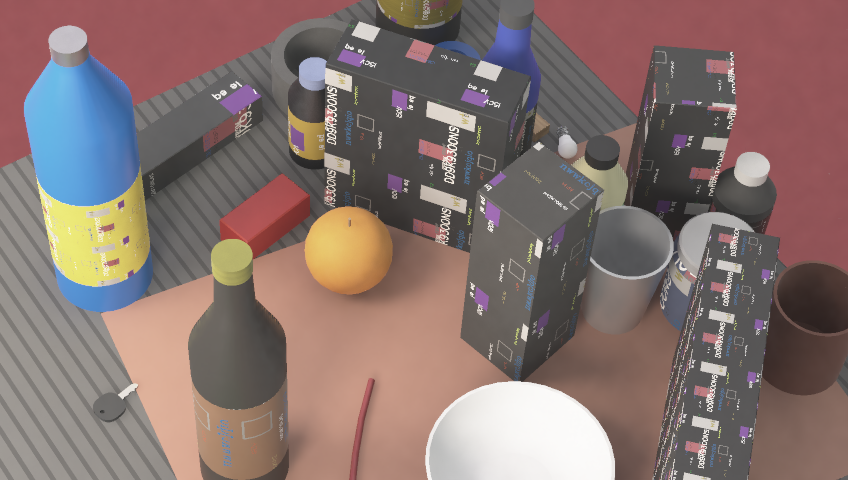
<question>What's the distance from my viewpoint to the block @ <267, 215> (m)?</question>
<answer>Approx. 1.66 m</answer>
<question>Tell me the distance from the camera to the box @ <196, 131>. Give it in m.</question>
<answer>Approx. 1.71 m</answer>
<question>Is point <739, 5> further away from the camera than the cup @ <624, 254>?</question>
<answer>Yes</answer>
<question>Estimate how far from the lens point <621, 258> is. Give it in m.</question>
<answer>Approx. 1.64 m</answer>
<question>Depth-wise, which is further back, point <297, 51> or point <72, 179>?</question>
<answer>Point <297, 51></answer>
<question>How far into the scene is point <564, 153>, counting from the camera (m)?</question>
<answer>Approx. 1.75 m</answer>
